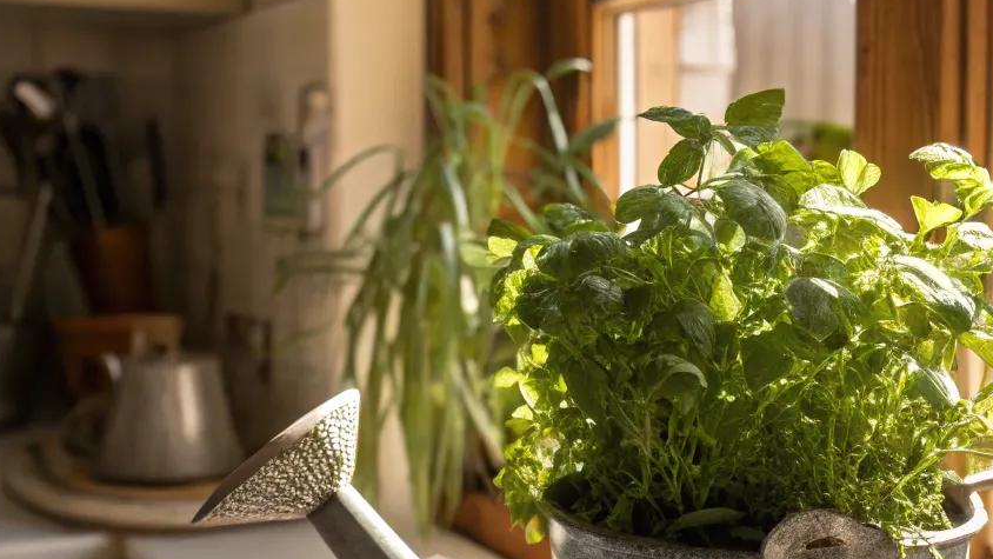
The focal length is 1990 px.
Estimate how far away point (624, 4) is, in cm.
139.1
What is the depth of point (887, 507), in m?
0.748
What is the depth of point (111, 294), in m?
1.913
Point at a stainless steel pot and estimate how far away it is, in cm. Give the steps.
Position in the image: (166, 419)
Endpoints: (94, 468), (222, 381)
Size in the image = √((222 − 94)² + (468 − 381)²) = 155 px
Physical size ≈ 11.8 cm
Distance = focal length × physical size ÷ size in the image = 1990 × 11.8 ÷ 155 = 151.5 cm
